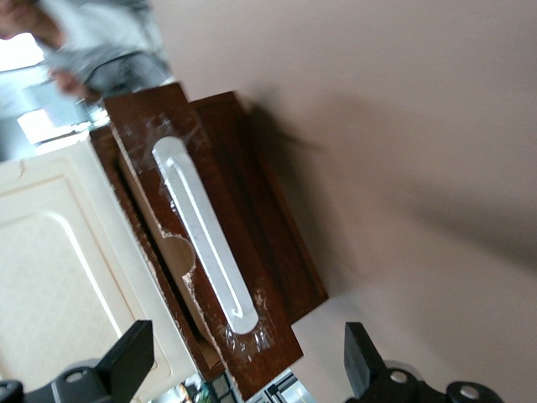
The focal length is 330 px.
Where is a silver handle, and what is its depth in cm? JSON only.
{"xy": [205, 240], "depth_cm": 32.2}
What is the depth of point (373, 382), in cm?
10.5
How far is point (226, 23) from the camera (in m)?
0.426
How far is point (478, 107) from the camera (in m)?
0.210
